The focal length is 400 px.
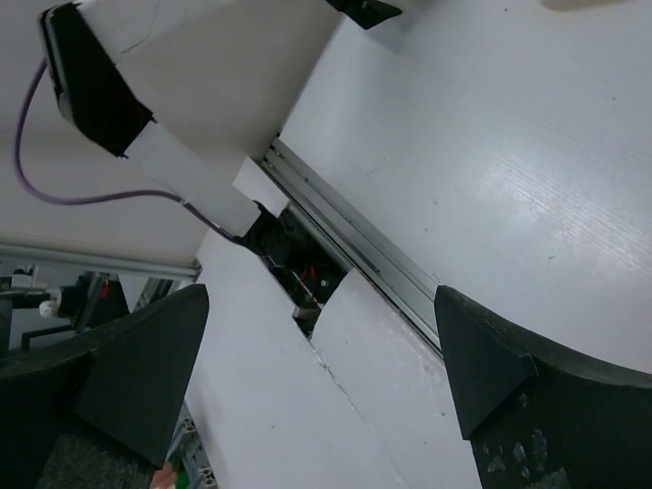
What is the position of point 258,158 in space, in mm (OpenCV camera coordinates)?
(-168, -182, 873)

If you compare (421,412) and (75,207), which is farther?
(75,207)

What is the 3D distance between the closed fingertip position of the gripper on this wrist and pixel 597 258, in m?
0.372

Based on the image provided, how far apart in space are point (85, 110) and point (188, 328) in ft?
1.123

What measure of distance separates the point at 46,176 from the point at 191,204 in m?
0.364

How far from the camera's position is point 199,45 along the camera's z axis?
0.681 meters

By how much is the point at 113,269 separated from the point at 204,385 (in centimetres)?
30.7

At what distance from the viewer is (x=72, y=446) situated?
0.074m

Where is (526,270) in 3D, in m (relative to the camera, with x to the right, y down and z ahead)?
(0.215, 0.032, 0.448)

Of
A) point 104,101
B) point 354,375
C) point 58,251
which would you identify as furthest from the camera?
point 58,251

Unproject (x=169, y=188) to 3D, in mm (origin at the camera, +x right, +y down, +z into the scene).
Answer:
(-197, -63, 476)

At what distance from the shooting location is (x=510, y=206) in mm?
470

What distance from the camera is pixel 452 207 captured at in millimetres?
522

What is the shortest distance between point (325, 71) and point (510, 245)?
0.483 metres

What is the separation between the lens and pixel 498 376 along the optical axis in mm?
90

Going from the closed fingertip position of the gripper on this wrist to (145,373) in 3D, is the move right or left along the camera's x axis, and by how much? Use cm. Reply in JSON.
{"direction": "left", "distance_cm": 4.2}

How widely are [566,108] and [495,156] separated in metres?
0.090

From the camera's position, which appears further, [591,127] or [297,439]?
[297,439]

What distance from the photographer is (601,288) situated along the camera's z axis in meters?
0.396

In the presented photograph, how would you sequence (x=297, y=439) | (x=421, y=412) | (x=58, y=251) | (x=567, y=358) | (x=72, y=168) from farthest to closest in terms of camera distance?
(x=58, y=251)
(x=72, y=168)
(x=297, y=439)
(x=421, y=412)
(x=567, y=358)

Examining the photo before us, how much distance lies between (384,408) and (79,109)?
491 millimetres

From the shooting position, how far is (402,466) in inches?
19.89

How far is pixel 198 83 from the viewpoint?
2.349 feet

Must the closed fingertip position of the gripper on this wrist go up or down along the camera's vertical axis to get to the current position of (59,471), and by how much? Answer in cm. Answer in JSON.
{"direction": "down", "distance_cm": 2.3}

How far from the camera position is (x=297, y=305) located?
690 millimetres

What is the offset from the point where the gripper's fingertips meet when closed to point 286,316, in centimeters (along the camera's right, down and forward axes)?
(-7.9, 11.2, 55.4)

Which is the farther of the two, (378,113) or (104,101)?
(378,113)
